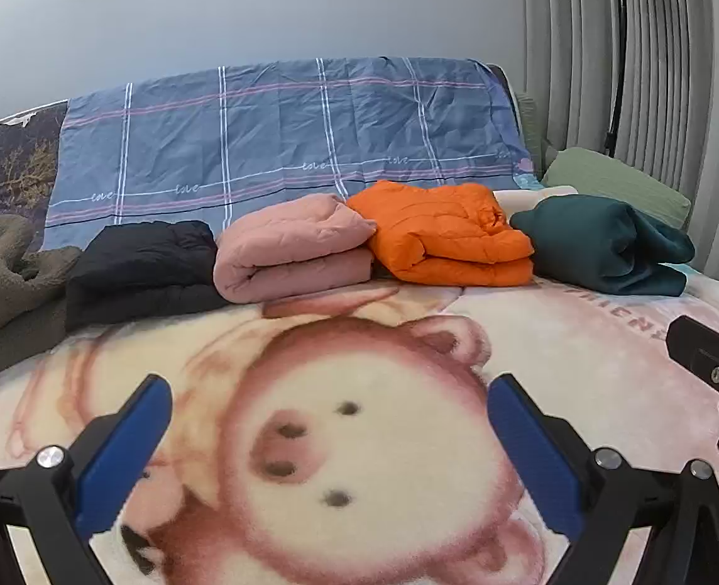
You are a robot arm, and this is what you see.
Range to the spot at (630, 89)?
943 mm
how far away is the spot at (29, 289) from the camera in this shot
326 mm
Quick one: depth of the spot at (38, 139)?
776 mm
dist the spot at (630, 89) to the spot at (626, 373)?
1167 mm
